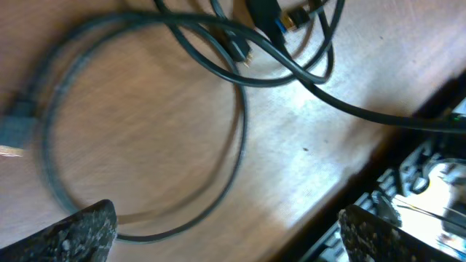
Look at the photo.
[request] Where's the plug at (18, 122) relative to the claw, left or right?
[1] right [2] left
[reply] 2
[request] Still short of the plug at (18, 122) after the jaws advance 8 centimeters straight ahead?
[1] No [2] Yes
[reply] 1
